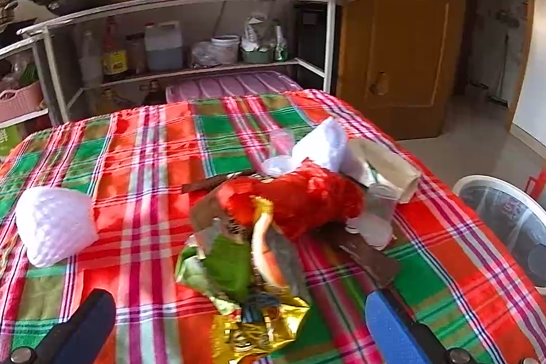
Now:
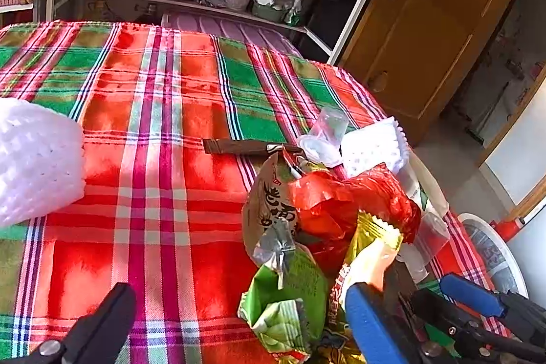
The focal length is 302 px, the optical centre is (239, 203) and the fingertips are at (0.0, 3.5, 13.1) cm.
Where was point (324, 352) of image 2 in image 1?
[262, 309]
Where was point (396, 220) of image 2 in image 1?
[315, 198]
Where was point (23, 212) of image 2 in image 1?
[58, 251]
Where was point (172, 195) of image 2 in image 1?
[159, 227]
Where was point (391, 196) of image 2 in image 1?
[308, 181]
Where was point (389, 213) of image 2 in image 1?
[305, 195]
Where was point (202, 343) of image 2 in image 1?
[178, 315]
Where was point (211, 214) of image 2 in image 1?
[188, 233]
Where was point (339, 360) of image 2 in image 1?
[277, 315]
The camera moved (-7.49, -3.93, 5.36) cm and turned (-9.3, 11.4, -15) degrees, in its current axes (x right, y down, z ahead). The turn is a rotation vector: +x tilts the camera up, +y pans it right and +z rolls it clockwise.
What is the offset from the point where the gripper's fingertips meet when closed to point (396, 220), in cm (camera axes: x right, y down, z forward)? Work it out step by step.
Match in image 1: (315, 198)
Lens distortion: too large to triangulate
Depth ≈ 15.7 cm
Right of the camera ≈ 9.0 cm
Down from the camera ≈ 0.9 cm
From the fingertips = (right, down, depth) − fingertips = (9.0, 0.9, 15.7) − (0.0, 3.5, 13.1) = (9.0, -2.6, 2.6) cm
Between the fingers? no
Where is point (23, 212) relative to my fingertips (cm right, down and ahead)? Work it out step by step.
Match in image 1: (58, 251)
Lens distortion: too large to triangulate
Depth ≈ 11.2 cm
Right of the camera ≈ -9.9 cm
Down from the camera ≈ 0.4 cm
From the fingertips = (right, down, depth) − fingertips = (-9.9, 0.4, 11.2) − (0.0, 3.5, 13.1) = (-9.9, -3.1, -1.9) cm
Between the fingers? no
